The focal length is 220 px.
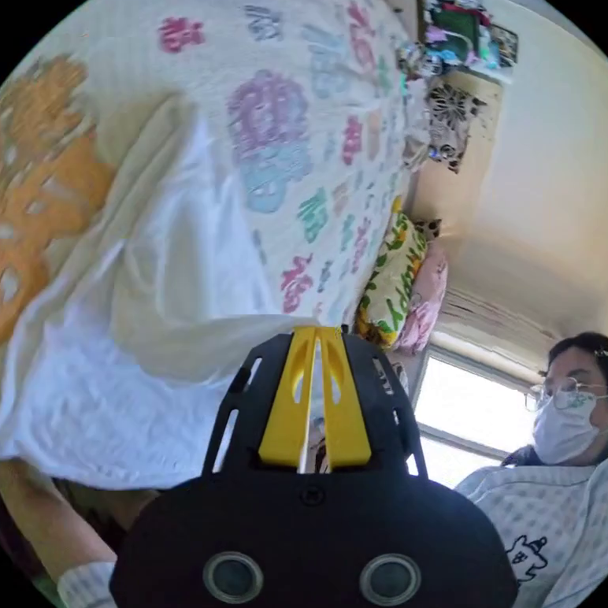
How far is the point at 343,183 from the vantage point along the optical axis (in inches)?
16.83

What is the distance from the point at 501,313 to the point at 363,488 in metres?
2.22

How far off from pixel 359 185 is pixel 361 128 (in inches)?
5.74

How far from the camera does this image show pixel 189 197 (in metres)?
0.17

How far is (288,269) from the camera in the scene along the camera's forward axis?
1.160ft

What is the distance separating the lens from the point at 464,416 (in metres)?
1.26

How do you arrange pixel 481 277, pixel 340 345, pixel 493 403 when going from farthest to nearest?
pixel 481 277 > pixel 493 403 > pixel 340 345

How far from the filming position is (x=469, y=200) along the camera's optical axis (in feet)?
4.38

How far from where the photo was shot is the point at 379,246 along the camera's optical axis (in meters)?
1.06

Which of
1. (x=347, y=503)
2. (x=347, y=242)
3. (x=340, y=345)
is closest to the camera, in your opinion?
(x=347, y=503)

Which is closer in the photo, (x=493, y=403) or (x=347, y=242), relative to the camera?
(x=347, y=242)

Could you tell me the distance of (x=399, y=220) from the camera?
3.659ft

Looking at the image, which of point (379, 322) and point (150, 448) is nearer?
point (150, 448)

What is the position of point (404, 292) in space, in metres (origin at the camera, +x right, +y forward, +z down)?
(0.543, 1.124, -0.068)

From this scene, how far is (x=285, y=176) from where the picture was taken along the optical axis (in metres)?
0.27

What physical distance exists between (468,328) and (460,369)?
0.36 meters

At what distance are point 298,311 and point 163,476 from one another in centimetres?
36.6

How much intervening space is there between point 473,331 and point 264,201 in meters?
1.85

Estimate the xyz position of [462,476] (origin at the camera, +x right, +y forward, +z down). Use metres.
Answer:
(1.105, 0.991, 1.194)

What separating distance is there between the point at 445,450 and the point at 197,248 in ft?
5.89

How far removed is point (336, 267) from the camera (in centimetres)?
54.9

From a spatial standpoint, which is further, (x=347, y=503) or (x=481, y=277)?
(x=481, y=277)

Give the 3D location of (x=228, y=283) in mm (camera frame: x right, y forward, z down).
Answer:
(-84, 240, -23)
